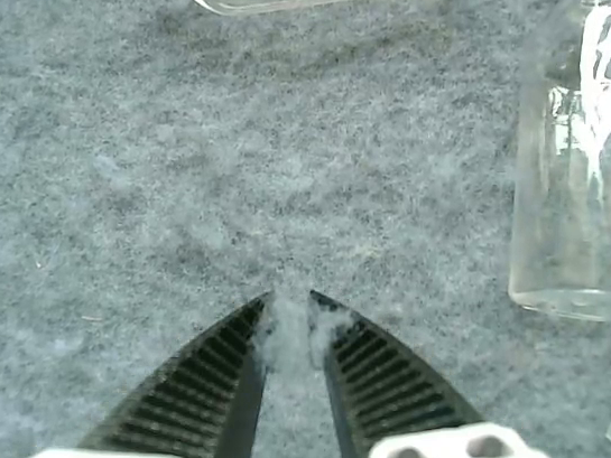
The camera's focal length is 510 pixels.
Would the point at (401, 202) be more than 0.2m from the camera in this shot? no
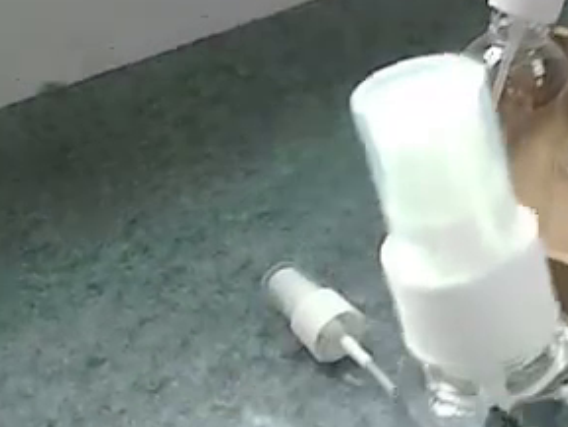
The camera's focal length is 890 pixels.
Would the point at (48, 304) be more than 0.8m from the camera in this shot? no
